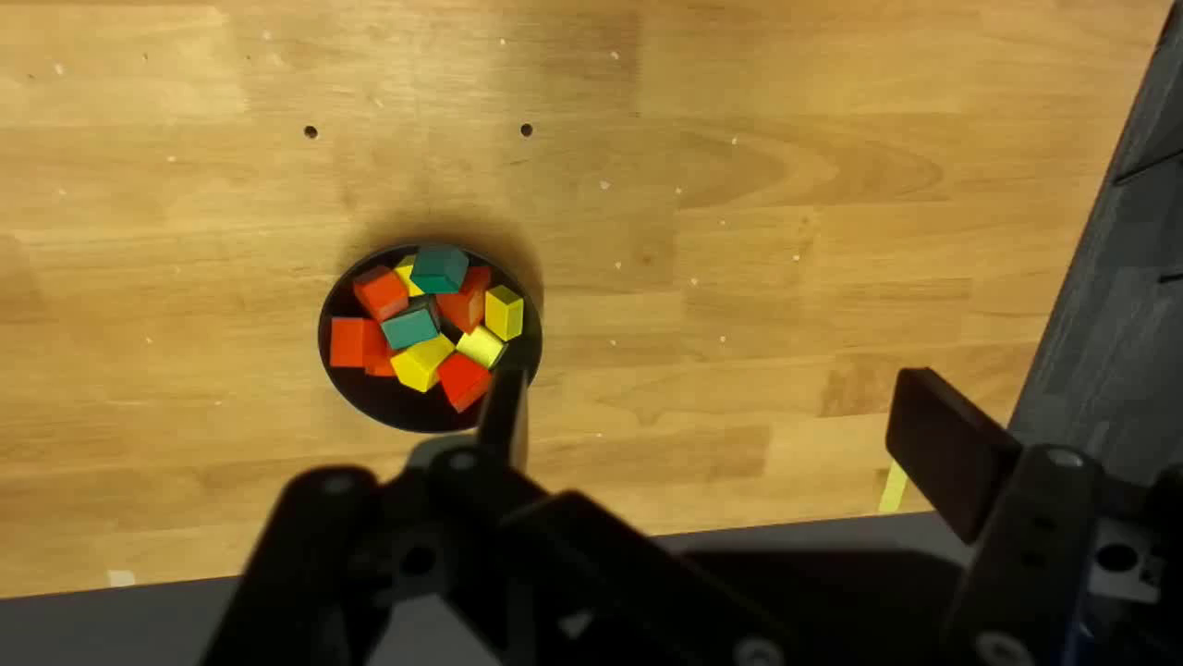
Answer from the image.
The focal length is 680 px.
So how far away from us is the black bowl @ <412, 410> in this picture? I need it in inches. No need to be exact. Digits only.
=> 23
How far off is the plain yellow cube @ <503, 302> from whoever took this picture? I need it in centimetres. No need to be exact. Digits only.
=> 54
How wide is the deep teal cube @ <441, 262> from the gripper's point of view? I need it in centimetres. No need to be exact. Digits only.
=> 4
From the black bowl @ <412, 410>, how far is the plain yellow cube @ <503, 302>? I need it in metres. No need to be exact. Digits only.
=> 0.13
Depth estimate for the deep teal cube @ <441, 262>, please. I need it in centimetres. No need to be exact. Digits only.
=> 53
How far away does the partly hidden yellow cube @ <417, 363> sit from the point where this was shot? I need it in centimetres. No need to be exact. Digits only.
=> 56
